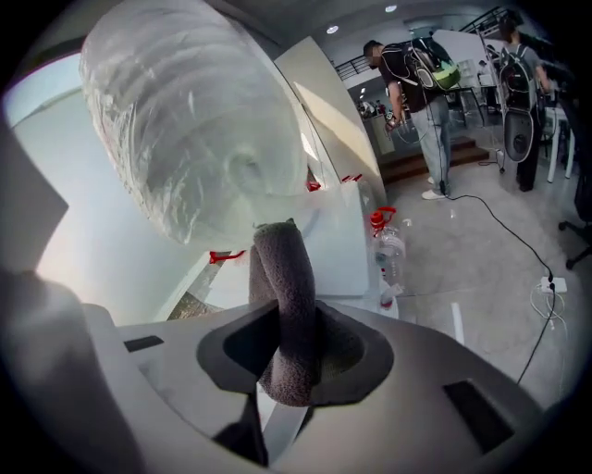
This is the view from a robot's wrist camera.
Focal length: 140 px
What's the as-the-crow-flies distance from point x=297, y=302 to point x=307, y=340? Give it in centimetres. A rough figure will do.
~3 cm.
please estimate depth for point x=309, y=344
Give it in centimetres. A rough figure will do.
~9 cm.
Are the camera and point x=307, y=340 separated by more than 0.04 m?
Yes.
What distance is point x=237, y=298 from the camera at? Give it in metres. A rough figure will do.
~0.19 m.
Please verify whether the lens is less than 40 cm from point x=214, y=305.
Yes.
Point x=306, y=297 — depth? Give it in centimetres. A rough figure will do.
~9 cm.
